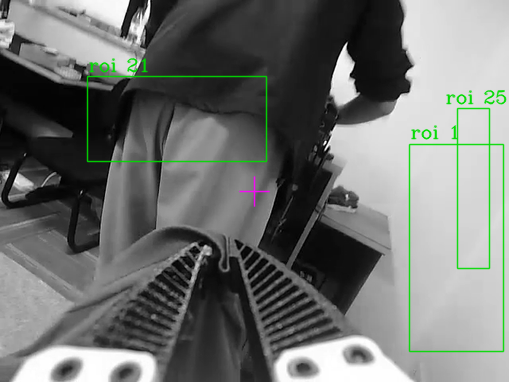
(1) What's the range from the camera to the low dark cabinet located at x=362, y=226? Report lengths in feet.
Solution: 4.4 feet
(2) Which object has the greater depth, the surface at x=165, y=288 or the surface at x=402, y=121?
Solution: the surface at x=402, y=121
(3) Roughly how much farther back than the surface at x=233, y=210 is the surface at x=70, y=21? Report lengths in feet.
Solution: 5.4 feet
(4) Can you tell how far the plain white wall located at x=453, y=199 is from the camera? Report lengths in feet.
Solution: 4.5 feet
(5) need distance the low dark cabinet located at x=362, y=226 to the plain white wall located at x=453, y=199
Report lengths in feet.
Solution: 1.2 feet
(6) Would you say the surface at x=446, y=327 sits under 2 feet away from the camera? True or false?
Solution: false
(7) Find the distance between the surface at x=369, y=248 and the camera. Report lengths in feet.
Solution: 4.1 feet
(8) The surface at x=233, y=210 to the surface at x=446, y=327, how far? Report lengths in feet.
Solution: 3.5 feet
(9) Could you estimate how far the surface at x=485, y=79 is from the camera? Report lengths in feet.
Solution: 4.5 feet
